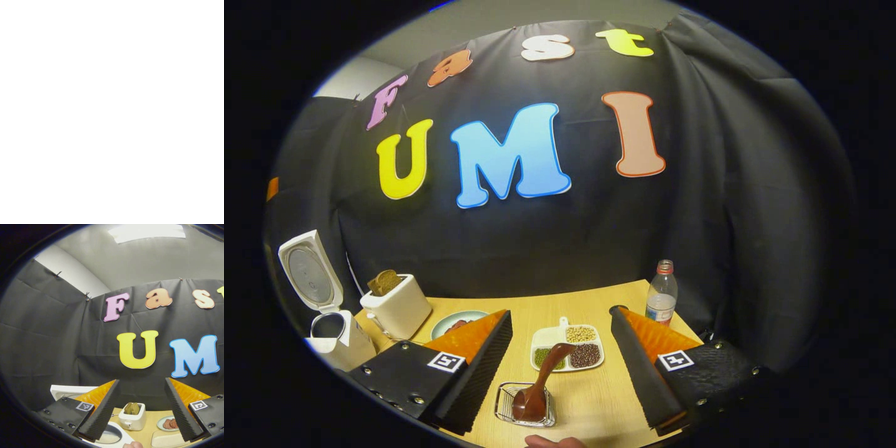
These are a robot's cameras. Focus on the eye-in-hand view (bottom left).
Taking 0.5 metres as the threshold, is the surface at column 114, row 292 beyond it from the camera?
yes

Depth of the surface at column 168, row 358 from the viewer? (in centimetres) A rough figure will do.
58 centimetres

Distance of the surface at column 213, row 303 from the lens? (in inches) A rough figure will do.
17 inches

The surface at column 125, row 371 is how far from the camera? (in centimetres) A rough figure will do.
73 centimetres

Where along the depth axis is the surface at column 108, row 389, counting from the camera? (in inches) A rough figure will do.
5 inches

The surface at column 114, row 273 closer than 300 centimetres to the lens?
yes

